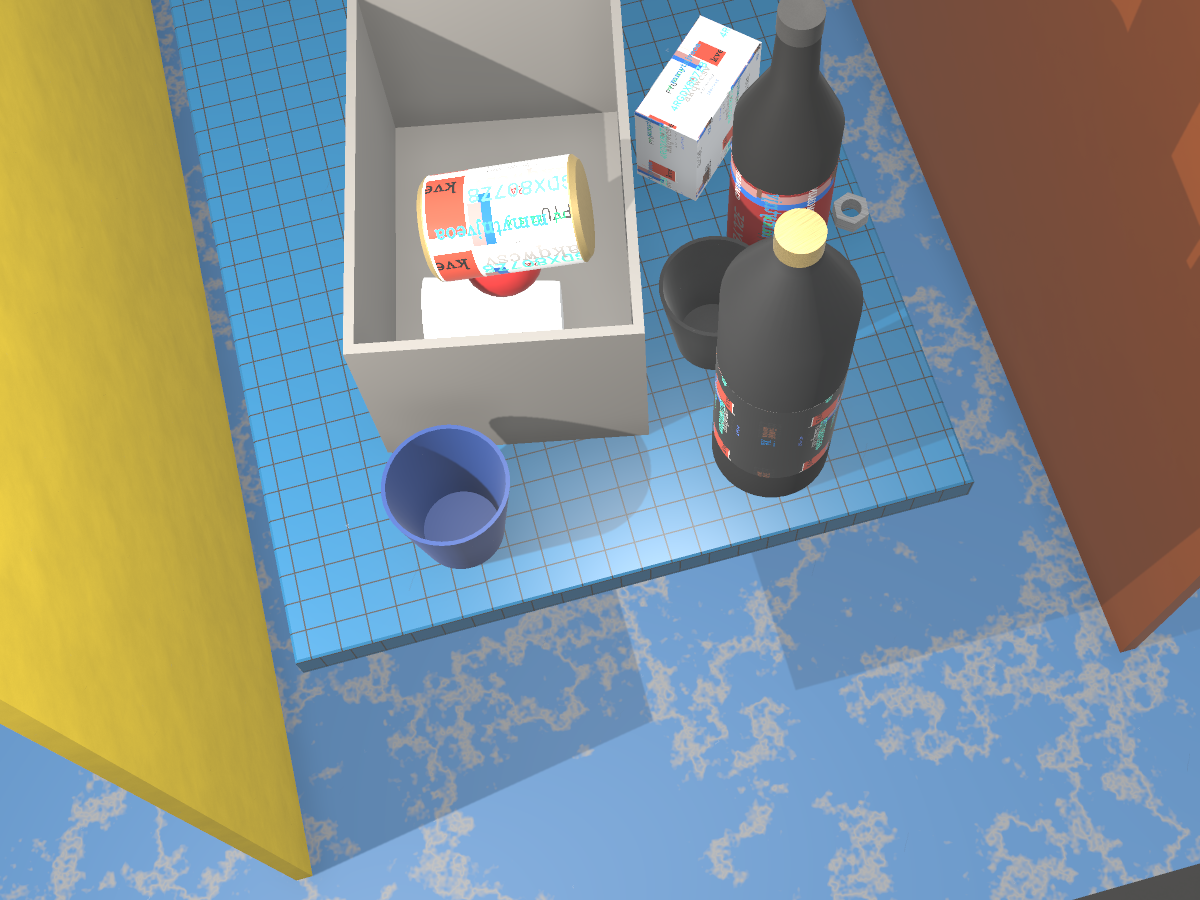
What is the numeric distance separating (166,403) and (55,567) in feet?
1.841

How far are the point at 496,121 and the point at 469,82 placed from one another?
56 millimetres

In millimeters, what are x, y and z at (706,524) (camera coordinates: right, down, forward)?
(79, 55, 1128)

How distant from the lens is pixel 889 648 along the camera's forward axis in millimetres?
1892

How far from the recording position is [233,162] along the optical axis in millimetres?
1270

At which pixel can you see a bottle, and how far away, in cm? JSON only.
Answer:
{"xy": [782, 356], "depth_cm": 91.8}

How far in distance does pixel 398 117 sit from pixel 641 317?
0.370 meters

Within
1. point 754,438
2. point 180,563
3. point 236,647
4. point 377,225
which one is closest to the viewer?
point 754,438

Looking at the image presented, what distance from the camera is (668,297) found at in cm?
113.7

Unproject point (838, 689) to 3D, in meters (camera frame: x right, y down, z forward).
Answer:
(0.294, 0.295, 1.875)

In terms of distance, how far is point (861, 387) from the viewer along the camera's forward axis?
1.165 metres

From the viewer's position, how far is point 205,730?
1488mm

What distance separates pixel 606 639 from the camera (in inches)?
75.32

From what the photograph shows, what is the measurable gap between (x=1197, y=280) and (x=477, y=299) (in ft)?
2.346

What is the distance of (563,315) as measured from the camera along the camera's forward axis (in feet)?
3.928

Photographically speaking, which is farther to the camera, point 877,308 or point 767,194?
point 877,308

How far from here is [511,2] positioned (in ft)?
3.720
